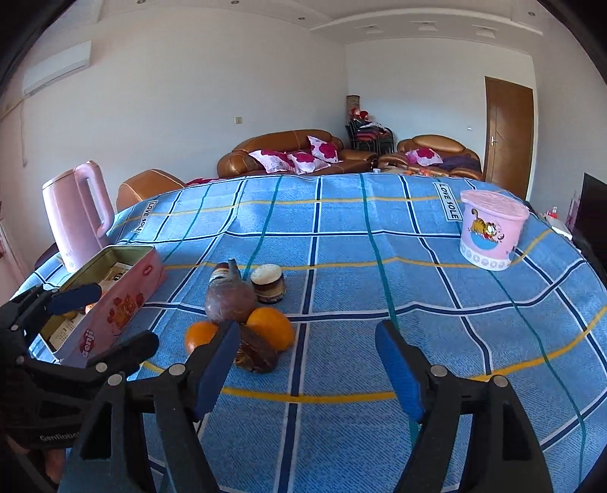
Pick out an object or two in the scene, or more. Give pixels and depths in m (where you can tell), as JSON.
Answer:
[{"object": "pink kettle", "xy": [76, 216]}, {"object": "pink cartoon tub", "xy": [491, 235], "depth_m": 0.212}, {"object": "tin", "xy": [114, 303], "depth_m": 0.187}]

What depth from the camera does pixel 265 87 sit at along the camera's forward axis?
241.2 cm

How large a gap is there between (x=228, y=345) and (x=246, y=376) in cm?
7.9

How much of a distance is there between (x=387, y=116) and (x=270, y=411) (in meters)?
4.462

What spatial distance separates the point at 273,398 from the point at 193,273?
0.195 meters

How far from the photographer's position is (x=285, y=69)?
2.481 m

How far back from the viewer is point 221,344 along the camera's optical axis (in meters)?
0.091

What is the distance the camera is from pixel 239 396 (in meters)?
0.143

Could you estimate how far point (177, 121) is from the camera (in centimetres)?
182.3

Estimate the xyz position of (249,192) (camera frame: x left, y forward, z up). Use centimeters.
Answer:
(10.7, 41.2, 12.9)

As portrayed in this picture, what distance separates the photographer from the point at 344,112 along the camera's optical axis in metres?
3.640

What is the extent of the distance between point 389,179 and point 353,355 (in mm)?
332

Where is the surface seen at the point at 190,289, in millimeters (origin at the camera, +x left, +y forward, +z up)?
(134, 245, -32)

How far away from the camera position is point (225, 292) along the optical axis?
7.02 inches

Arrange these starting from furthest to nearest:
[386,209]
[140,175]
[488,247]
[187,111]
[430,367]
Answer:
1. [187,111]
2. [140,175]
3. [386,209]
4. [488,247]
5. [430,367]

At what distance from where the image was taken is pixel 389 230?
1.074ft

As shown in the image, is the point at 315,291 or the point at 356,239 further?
the point at 356,239

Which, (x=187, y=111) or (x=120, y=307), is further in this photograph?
(x=187, y=111)
